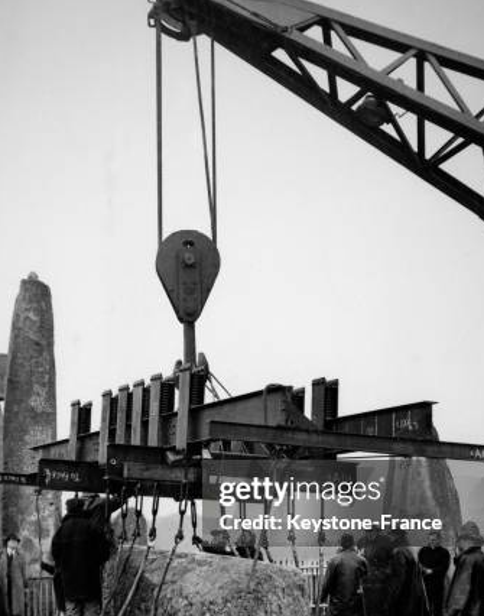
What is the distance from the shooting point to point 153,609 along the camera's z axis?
9423 mm

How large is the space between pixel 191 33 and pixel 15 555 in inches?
319

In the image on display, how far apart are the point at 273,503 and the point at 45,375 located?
41.4 feet

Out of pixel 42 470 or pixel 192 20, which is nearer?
pixel 42 470

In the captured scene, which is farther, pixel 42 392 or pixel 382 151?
pixel 42 392

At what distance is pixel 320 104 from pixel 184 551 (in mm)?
5249

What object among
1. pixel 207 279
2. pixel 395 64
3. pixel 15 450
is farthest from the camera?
pixel 15 450

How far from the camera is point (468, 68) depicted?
472 inches

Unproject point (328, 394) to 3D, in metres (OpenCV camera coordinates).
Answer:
(0.67, 0.67, 8.67)

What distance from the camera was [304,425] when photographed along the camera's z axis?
8124 millimetres

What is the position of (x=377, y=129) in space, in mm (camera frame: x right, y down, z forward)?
(1479, -1942, 12280)

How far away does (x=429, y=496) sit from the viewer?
23.2 metres

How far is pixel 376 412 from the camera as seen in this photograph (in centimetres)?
840

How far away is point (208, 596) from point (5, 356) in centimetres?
1340

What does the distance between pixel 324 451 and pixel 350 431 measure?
89 cm

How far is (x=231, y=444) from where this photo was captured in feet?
32.8

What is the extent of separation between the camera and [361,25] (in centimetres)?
1214

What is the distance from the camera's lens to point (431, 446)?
8.35m

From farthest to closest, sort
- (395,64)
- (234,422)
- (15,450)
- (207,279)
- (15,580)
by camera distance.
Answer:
(15,450), (15,580), (395,64), (207,279), (234,422)

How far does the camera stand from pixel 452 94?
11.7 metres

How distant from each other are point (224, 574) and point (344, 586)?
12.9 ft

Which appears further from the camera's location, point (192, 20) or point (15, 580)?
point (15, 580)

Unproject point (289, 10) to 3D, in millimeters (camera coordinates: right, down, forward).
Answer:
(515, -3216, 12250)
